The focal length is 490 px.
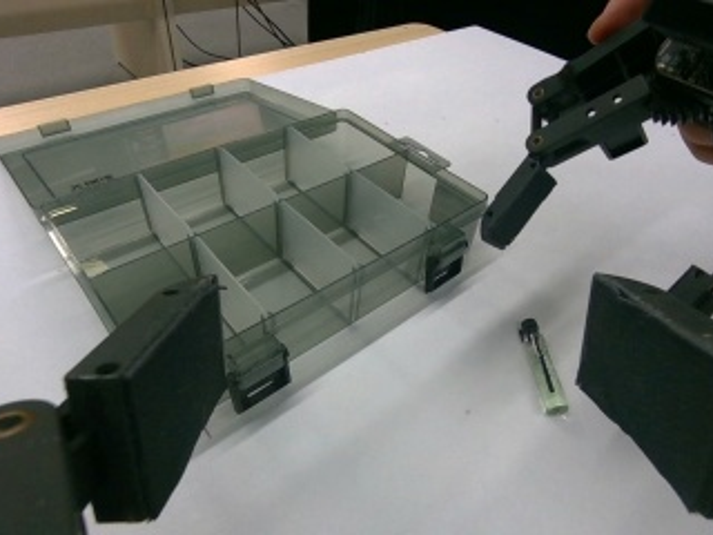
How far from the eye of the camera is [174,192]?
28.3 cm

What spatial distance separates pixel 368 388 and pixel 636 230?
0.761 ft

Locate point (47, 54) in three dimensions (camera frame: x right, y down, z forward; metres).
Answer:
(-1.316, -0.909, 2.072)

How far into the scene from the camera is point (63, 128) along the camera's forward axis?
350 millimetres

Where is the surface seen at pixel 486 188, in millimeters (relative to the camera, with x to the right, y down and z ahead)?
(96, -58, 353)

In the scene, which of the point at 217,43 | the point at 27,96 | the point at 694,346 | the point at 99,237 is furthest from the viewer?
the point at 217,43

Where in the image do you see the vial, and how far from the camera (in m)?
(542, 366), 0.233 m

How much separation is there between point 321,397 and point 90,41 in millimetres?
2553

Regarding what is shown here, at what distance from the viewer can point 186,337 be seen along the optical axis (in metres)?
0.081

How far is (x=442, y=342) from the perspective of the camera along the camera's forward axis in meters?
0.247

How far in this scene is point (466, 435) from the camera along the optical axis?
0.210 meters

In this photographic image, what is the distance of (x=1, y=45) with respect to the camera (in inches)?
82.36

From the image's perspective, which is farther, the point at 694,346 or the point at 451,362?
the point at 451,362

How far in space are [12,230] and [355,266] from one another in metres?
0.211

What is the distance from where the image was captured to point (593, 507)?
19.1 centimetres

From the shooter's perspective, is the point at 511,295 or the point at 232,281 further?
the point at 511,295

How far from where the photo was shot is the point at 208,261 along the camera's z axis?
22.4cm

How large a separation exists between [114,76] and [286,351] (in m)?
2.159
